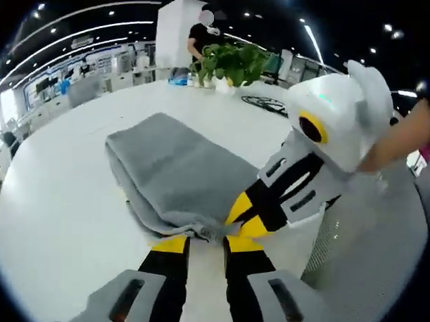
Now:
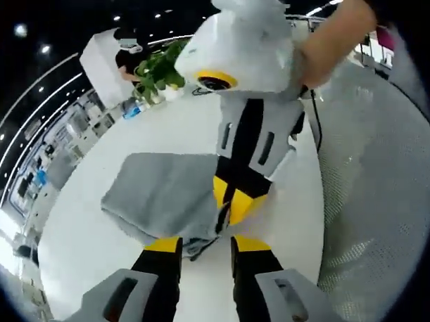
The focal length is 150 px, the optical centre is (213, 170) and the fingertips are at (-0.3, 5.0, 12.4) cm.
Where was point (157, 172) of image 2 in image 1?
[177, 143]
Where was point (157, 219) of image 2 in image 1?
[156, 185]
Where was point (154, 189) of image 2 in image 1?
[167, 157]
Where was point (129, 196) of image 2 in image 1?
[139, 149]
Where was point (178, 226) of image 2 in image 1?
[174, 205]
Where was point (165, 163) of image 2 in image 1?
[189, 139]
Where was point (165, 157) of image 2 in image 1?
[191, 134]
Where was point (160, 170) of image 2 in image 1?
[181, 143]
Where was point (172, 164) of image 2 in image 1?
[195, 144]
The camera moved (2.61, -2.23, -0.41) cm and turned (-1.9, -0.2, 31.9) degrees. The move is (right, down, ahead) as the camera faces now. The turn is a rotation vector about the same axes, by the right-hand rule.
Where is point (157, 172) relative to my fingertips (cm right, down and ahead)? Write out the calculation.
Match in image 1: (177, 143)
Lens distortion: too large to triangulate
Estimated depth ≈ 28.5 cm
Right of the camera ≈ -11.1 cm
Down from the camera ≈ 0.5 cm
From the fingertips = (right, down, depth) - fingertips = (-11.1, 0.5, 28.5) - (-0.3, 5.0, 12.4) = (-10.8, -4.5, 16.1) cm
Between the fingers? no
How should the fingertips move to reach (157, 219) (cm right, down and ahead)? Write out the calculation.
Match in image 1: (156, 185)
Lens distortion: too large to triangulate
Estimated depth ≈ 21.3 cm
Right of the camera ≈ -8.8 cm
Down from the camera ≈ 7.7 cm
From the fingertips = (right, down, depth) - fingertips = (-8.8, 7.7, 21.3) - (-0.3, 5.0, 12.4) = (-8.5, 2.7, 8.9) cm
Between the fingers? no
